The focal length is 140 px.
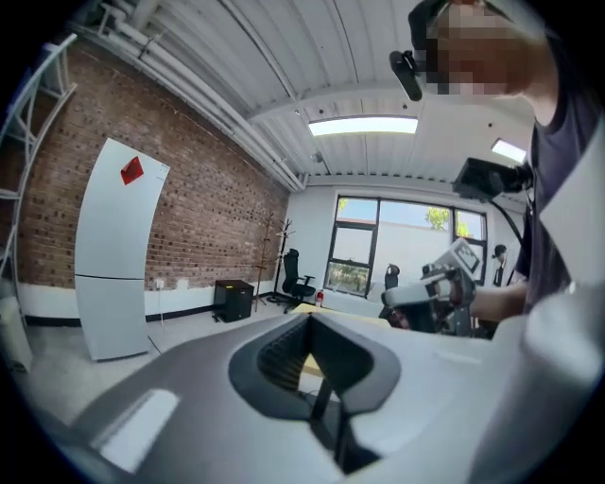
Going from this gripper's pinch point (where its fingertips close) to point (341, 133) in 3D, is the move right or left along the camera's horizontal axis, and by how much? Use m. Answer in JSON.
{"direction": "right", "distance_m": 0.546}

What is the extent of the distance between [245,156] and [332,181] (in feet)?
5.957

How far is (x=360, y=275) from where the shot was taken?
280.1 centimetres

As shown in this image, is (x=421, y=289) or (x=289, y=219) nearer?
(x=421, y=289)

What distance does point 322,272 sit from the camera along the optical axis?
2.845 metres

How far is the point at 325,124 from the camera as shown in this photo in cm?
131.6

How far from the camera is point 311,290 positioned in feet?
8.204

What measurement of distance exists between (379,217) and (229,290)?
3.033m

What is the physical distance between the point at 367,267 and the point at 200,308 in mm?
3006

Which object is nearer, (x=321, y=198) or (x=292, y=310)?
(x=292, y=310)

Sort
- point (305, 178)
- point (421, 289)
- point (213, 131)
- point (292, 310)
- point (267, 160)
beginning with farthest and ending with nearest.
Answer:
point (305, 178) > point (292, 310) > point (267, 160) > point (213, 131) > point (421, 289)

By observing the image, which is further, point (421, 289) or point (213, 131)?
point (213, 131)

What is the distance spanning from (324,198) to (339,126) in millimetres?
1803

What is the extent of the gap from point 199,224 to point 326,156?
2.368m

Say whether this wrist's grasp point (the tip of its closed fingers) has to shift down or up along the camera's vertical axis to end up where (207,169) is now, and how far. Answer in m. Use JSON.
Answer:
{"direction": "up", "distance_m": 0.976}

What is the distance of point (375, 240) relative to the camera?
2.771m

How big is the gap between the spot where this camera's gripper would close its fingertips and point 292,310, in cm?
265.6

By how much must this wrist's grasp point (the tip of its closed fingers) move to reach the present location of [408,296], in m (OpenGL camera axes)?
(0.142, -0.028, -0.059)

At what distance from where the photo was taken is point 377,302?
7.926ft

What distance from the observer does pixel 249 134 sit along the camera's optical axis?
1611 mm

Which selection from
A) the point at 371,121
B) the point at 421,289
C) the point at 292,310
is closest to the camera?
the point at 421,289

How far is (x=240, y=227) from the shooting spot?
7.285 ft

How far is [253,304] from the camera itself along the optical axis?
7.713ft

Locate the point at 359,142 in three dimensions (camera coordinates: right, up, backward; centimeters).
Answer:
(86.0, 153.0, -187.7)

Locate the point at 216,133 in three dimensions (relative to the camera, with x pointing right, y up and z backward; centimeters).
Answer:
(-120.4, 146.5, -149.4)

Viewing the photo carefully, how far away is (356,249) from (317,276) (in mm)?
1027

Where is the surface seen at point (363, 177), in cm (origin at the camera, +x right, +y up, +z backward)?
(122.1, 130.6, -268.1)
